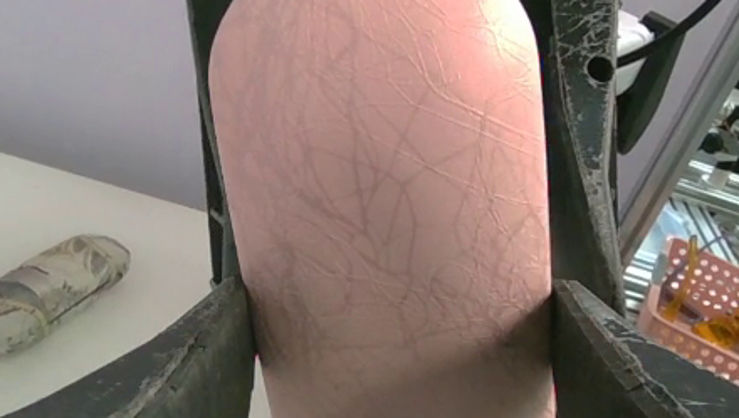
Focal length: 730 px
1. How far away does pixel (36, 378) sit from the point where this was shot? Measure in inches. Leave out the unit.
22.4
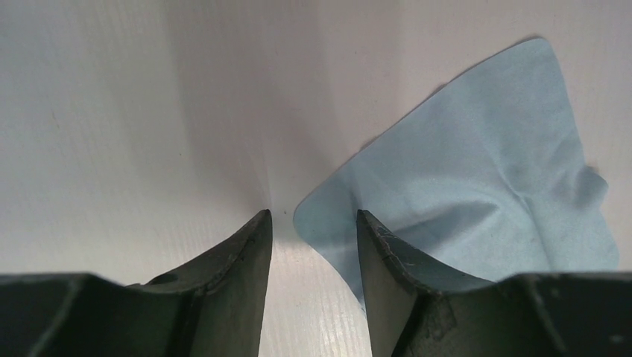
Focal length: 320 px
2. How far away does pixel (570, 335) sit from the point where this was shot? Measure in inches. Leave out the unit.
1.2
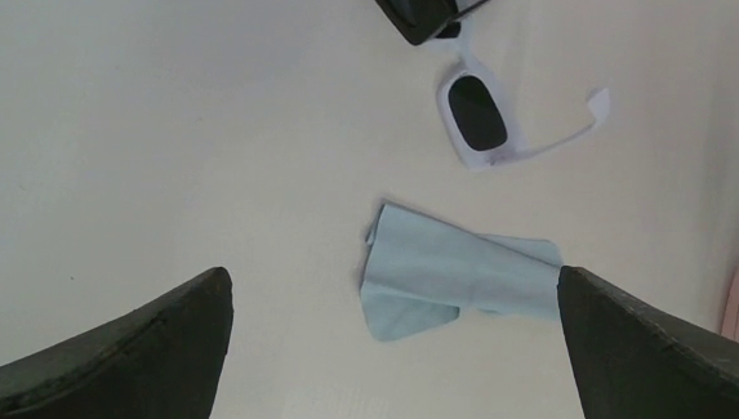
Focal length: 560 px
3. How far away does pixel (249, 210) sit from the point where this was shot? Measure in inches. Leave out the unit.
12.4
